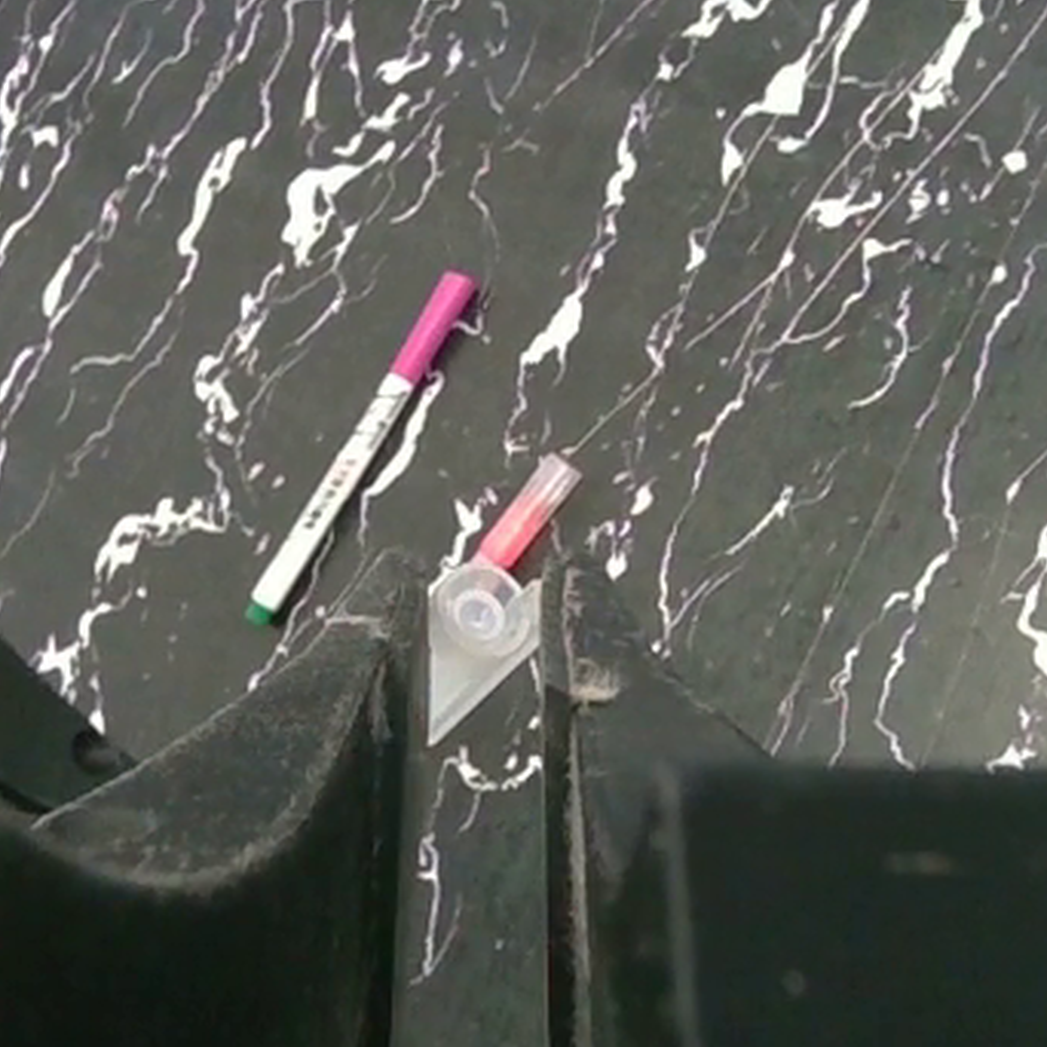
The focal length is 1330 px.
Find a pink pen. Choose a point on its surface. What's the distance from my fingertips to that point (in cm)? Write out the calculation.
Where the fingertips would meet: at (486, 581), depth ~ 14.9 cm
Pink pen: at (451, 301), depth ~ 46.3 cm
Forward = object depth - fingertip depth = 46.3 - 14.9 = 31.4 cm
Right of the fingertips ~ -2.9 cm
Down from the fingertips ~ -6.0 cm
Total distance = sqrt(forward**2 + right**2 + down**2) = sqrt(31.4**2 + (-2.9)**2 + (-6.0)**2) = 32.1 cm
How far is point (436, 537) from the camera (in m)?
0.451
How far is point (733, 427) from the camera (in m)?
0.416
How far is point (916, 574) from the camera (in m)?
0.380
